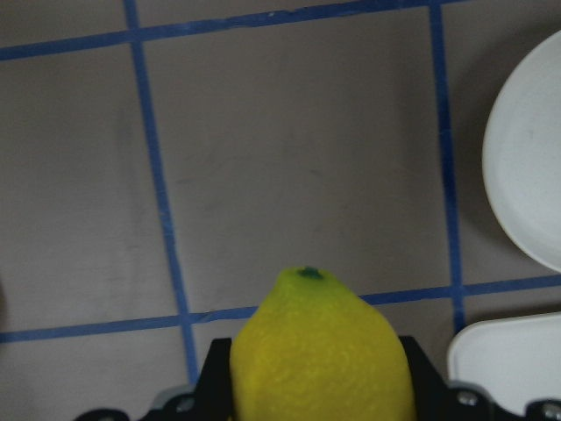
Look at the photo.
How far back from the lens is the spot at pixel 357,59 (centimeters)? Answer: The camera is 32.1 centimeters from the spot at pixel 357,59.
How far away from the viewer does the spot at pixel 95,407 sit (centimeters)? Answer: The spot at pixel 95,407 sits about 37.1 centimeters away.
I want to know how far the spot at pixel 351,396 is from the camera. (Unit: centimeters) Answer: Close to 10.3 centimeters.
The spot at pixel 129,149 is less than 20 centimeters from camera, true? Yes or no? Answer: no
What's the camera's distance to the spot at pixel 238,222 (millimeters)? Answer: It's roughly 343 millimeters from the lens.
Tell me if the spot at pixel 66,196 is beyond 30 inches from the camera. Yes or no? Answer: no
